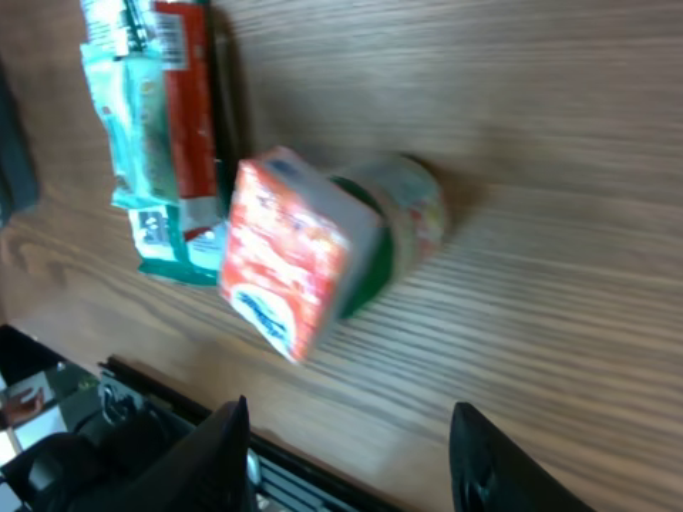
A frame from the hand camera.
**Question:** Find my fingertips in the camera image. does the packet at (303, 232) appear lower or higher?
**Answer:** higher

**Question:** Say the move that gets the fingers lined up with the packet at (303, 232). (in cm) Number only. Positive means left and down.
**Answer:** [+1.6, -1.1]

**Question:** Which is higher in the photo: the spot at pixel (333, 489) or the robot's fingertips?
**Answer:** the robot's fingertips

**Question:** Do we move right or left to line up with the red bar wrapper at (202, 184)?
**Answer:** left

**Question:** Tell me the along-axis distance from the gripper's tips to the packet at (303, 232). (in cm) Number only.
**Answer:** 7.9

